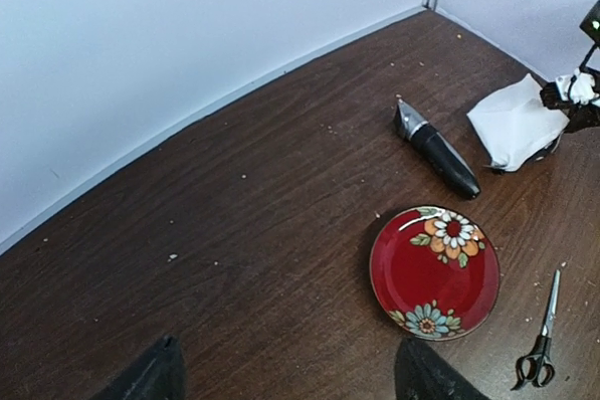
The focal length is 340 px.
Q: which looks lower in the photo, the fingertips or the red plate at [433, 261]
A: the fingertips
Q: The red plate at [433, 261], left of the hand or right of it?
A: right
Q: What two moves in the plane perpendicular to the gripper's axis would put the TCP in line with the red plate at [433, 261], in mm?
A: 163 mm right, 142 mm down
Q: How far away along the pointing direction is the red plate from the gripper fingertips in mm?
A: approximately 224 mm
